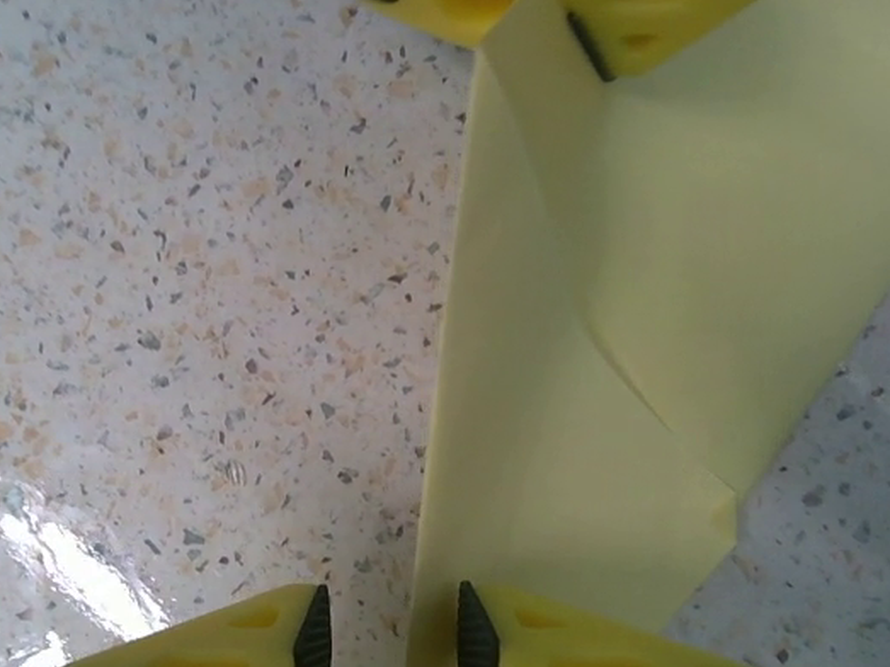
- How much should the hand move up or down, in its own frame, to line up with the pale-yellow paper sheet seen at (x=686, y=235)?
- 4.0 cm up
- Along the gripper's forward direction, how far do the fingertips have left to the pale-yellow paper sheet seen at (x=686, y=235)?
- 5.4 cm
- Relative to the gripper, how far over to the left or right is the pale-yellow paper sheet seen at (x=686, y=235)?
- 5.4 cm to the right
